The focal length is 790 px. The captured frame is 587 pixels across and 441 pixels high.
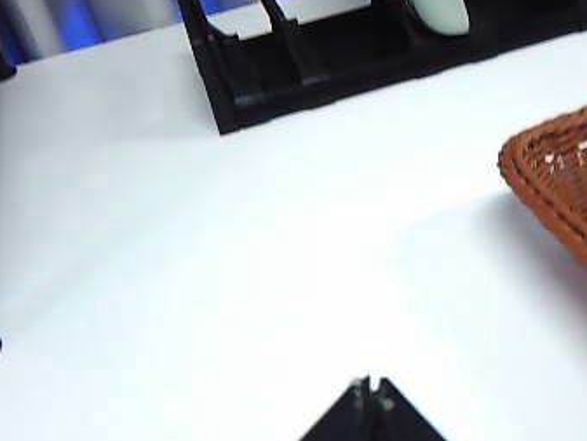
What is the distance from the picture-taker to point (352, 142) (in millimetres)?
587

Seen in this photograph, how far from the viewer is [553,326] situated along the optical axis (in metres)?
0.41

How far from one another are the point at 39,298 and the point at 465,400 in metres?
0.28

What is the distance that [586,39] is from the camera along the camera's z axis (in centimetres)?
63.7

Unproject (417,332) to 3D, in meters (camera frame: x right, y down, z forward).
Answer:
(0.068, 0.062, 0.431)

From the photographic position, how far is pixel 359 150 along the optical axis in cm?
57.5

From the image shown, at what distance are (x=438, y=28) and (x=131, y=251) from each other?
29.0 centimetres

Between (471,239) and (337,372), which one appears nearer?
(337,372)

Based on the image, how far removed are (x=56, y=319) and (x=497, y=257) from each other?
27.0 centimetres

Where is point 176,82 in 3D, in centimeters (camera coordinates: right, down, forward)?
(-10.1, -12.0, 70.9)

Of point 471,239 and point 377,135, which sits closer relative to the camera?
point 471,239

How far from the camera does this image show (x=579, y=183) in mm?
453

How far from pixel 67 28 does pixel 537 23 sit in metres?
0.45

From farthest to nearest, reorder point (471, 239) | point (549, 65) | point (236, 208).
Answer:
point (549, 65), point (236, 208), point (471, 239)

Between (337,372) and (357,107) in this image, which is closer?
(337,372)

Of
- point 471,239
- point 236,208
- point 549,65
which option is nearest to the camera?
point 471,239

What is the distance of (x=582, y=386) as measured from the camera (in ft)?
1.25

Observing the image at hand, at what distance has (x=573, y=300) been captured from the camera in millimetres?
425

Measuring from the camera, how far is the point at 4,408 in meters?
0.45

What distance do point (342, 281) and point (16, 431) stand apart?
7.66 inches

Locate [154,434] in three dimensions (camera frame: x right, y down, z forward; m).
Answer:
(-0.071, 0.111, 0.414)

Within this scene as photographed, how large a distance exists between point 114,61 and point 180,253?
307 millimetres

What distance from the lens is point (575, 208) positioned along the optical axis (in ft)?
1.50
